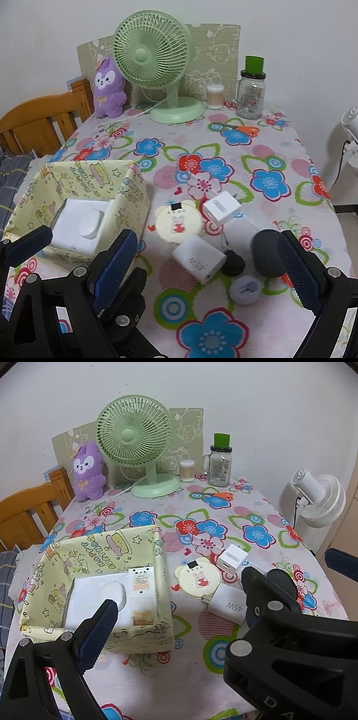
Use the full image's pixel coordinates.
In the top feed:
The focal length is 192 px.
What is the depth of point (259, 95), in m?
0.49
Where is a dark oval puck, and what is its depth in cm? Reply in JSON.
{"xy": [265, 256], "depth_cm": 23.0}
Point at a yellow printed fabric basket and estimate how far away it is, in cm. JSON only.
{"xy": [134, 194], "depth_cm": 24.3}
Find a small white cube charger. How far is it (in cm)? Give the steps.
Pixel: (222, 210)
Endpoints: (208, 218), (235, 198)
Apparent size = sqrt((235 - 208)^2 + (218 - 198)^2) = 34 px
True size ≈ 5.1 cm
Depth = focal length * true size / apparent size = 192 * 5.1 / 34 = 28.8 cm
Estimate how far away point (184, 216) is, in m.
0.29
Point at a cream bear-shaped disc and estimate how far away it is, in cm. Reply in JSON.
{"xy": [179, 223], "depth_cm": 28.3}
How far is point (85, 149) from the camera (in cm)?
44.8
